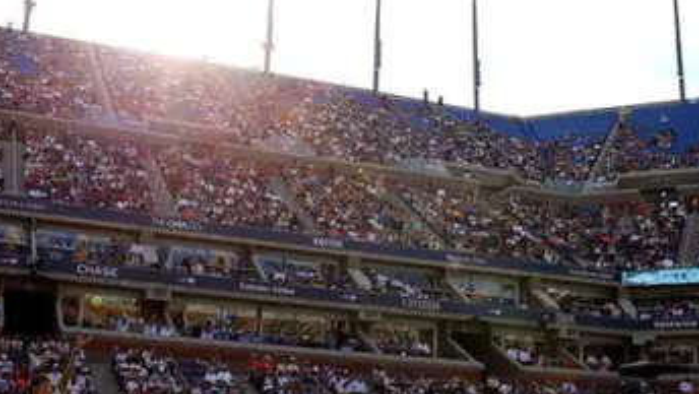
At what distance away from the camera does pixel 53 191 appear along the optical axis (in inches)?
1659

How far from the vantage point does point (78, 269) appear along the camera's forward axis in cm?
3846

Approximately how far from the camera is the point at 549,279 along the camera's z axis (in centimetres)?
4998

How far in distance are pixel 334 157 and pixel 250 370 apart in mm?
18947

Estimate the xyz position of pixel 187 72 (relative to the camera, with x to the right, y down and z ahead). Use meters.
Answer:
(-9.92, -7.67, 59.70)

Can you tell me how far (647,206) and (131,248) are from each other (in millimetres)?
31113

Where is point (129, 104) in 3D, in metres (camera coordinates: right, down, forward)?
(-11.74, -4.91, 51.76)

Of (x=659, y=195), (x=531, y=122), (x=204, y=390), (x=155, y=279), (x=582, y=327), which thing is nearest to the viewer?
(x=204, y=390)

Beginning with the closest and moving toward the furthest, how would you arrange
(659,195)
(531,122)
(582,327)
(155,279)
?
1. (155,279)
2. (582,327)
3. (659,195)
4. (531,122)

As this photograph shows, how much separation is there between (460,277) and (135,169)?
1714cm

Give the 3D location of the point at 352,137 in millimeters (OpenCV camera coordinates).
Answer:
(191, -3522, 56774)

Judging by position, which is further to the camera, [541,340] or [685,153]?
[685,153]

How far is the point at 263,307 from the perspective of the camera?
43.3 m

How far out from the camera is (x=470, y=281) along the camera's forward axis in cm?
4954

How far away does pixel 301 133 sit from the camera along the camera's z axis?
179 ft

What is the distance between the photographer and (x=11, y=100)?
48.0 metres

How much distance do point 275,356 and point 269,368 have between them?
2.47m

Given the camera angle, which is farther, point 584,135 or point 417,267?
point 584,135

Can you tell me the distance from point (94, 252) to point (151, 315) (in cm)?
354

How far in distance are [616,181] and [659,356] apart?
13177 millimetres

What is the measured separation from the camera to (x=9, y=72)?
169 ft

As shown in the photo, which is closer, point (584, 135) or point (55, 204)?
point (55, 204)

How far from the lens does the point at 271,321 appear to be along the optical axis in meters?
43.5
